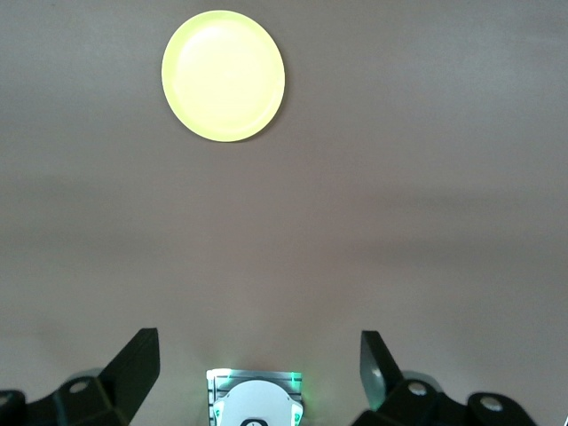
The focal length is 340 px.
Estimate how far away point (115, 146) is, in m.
0.565
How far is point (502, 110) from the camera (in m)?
0.538
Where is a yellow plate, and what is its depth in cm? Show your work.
Location: (222, 64)
Edge pixels: (177, 30), (269, 122)
Size in the image = √((269 - 177)² + (122 - 30)²) = 130 px
True size ≈ 18.9 cm
Distance from the camera = focal length × true size / size in the image = 340 × 18.9 / 130 = 49.4 cm
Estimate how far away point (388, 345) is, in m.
0.677
